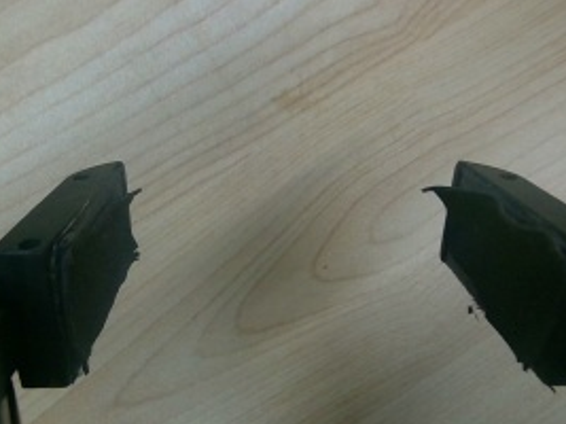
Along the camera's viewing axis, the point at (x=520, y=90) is 15 cm out.
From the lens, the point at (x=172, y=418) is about 15 cm away.
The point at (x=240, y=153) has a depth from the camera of 15 cm.
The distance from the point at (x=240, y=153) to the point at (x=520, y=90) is 9 cm.
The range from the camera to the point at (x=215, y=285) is 15 cm.
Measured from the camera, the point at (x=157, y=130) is 15 cm away.
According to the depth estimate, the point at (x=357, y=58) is 15 cm from the camera.
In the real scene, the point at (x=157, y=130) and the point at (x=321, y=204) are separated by 6 cm, point to point.
